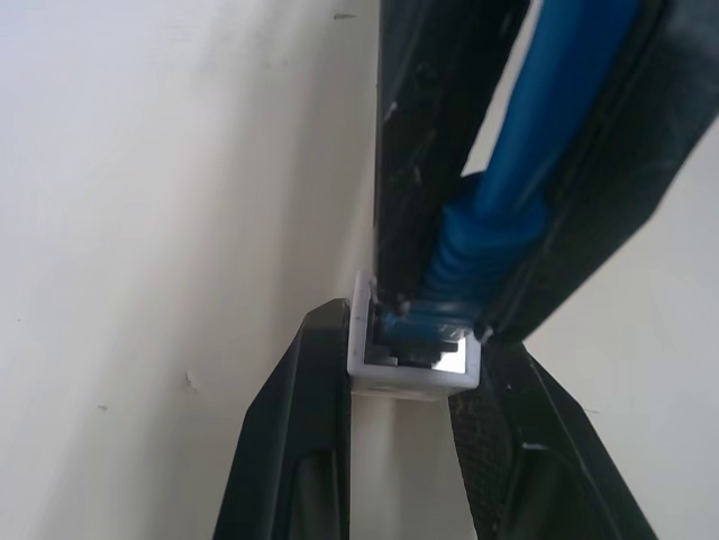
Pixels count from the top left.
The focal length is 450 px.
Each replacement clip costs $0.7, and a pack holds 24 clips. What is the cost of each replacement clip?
Each replacement clip costs $0.7.
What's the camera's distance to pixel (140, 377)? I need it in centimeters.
10.2
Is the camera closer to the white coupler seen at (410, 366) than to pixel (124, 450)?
Yes
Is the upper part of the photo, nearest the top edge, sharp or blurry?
Blurry
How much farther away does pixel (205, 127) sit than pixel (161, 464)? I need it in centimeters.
3.2
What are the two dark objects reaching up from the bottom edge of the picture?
Black gripper fingers
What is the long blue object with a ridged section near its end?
It is a blue cable with a ridged boot at its plug end.
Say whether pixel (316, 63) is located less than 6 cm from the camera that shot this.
No
